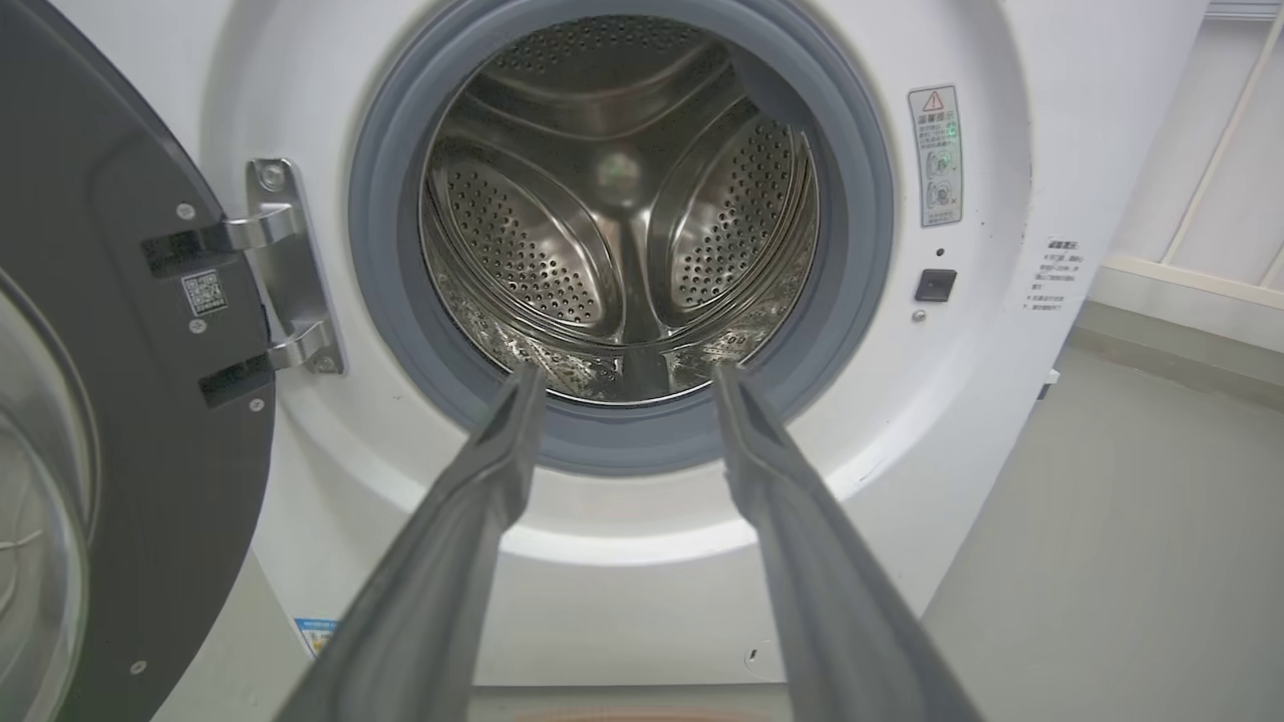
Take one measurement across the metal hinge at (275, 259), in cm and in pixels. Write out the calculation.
Actual size ≈ 12.4 cm
Edges: (251, 160), (301, 365)
Size in the image = √((301 − 251)² + (365 − 160)²) = 211 px
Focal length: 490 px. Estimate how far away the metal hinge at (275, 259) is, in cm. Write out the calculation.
Distance from the camera = focal length × actual size ÷ size in the image = 490 × 12.4 ÷ 211 = 28.8 cm
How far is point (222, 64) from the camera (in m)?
0.244
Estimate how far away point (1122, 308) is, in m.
1.373
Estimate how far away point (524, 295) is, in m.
0.758
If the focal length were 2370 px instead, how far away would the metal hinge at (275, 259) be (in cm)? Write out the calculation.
Distance from the camera = focal length × actual size ÷ size in the image = 2370 × 12.4 ÷ 211 = 139.3 cm
